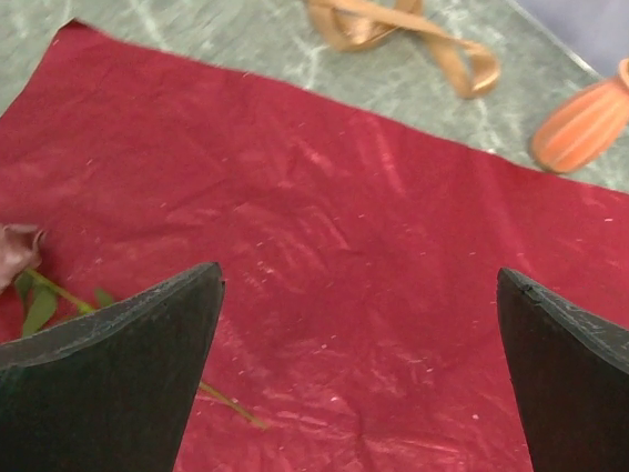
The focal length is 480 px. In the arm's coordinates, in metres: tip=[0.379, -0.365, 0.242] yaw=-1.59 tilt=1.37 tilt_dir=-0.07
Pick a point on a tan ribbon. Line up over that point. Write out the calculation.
Tan ribbon: pixel (353, 22)
Going straight down, the gripper lands at: (285, 381)
Error right in the image ≈ 0.029 m
Error up in the image ≈ 0.333 m
Image right, in the arm's axes = (cos(yaw), sin(yaw)) = (cos(-1.59), sin(-1.59)) = (-0.019, -1.000)
Image up, in the arm's axes = (-sin(yaw), cos(yaw)) = (1.000, -0.019)
Move = error right × image right + error up × image up = 0.029 × (-0.019, -1.000) + 0.333 × (1.000, -0.019) = (0.332, -0.035) m
Goal = tip + move = (0.379, -0.365) + (0.332, -0.035) = (0.711, -0.400) m
Length of the move = √(0.332² + (-0.035)²) = 0.334 m
Lined up before moving (within 0.02 m)? 0.334 ≥ 0.02, so no
